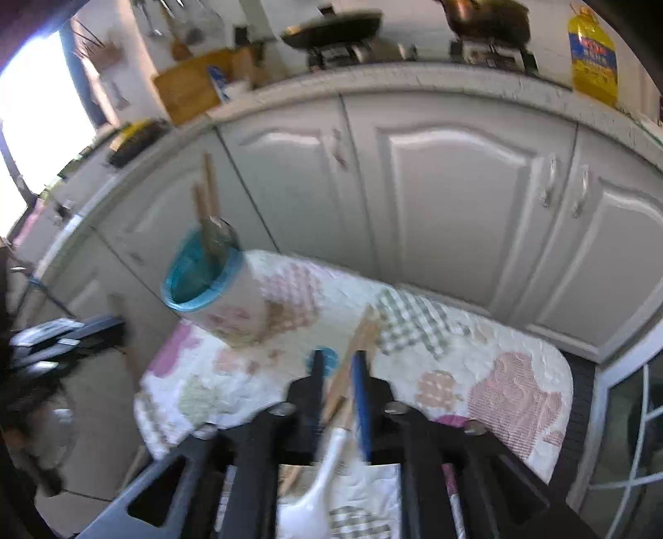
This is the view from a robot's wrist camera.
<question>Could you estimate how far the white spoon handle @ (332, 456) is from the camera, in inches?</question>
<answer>approx. 9.0 in</answer>
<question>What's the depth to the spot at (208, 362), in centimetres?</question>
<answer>approx. 34.4 cm</answer>
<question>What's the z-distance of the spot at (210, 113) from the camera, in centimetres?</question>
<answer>approx. 53.9 cm</answer>
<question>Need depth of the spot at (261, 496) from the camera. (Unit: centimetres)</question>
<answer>approx. 4.5 cm</answer>
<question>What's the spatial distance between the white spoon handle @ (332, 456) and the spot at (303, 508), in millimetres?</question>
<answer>approx. 69 mm</answer>
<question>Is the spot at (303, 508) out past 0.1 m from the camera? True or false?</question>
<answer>true</answer>
